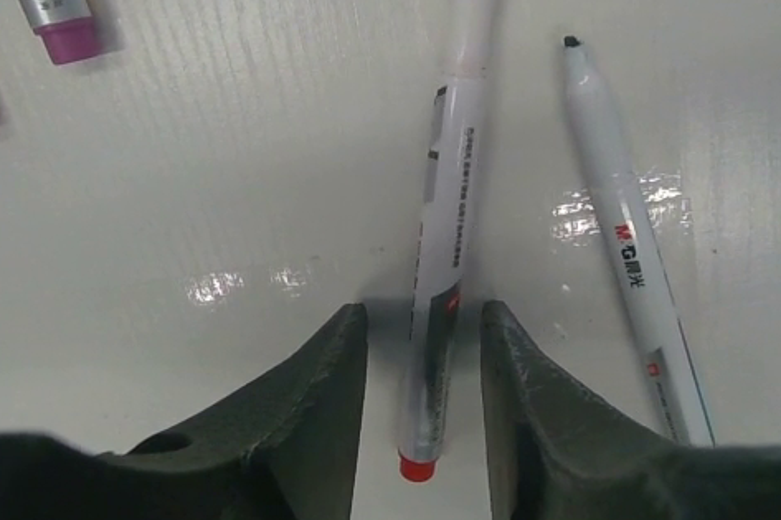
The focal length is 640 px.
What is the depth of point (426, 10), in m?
0.12
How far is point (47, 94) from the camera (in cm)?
13.3
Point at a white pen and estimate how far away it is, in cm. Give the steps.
Pixel: (610, 175)
Endpoints: (607, 250), (655, 236)
Size in the image = √((655 - 607)² + (250 - 236)²) = 50 px
Physical size ≈ 1.0 cm
Distance from the camera = focal length × physical size / size in the image = 640 × 1.0 / 50 = 12.8 cm
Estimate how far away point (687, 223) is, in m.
0.14
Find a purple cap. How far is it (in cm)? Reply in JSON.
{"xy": [71, 40], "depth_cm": 12.3}
